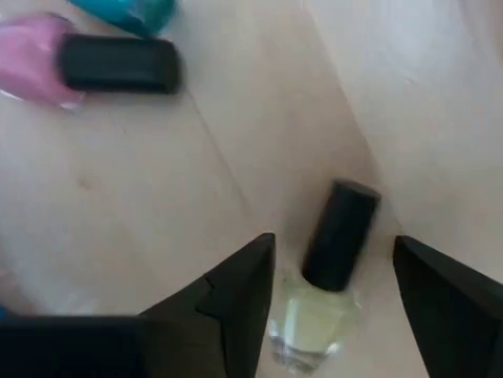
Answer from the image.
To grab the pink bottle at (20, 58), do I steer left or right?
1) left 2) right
1

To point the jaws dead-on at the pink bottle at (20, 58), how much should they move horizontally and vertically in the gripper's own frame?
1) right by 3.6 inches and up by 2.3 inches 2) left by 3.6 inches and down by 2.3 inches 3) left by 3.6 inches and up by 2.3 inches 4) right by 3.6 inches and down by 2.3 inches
3

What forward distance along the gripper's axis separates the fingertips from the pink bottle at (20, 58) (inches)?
0.3 inches

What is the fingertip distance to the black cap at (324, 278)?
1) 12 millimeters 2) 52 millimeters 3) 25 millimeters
1

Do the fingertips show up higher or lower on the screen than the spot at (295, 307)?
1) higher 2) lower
1

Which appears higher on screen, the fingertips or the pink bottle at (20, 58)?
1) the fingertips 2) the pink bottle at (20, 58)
2

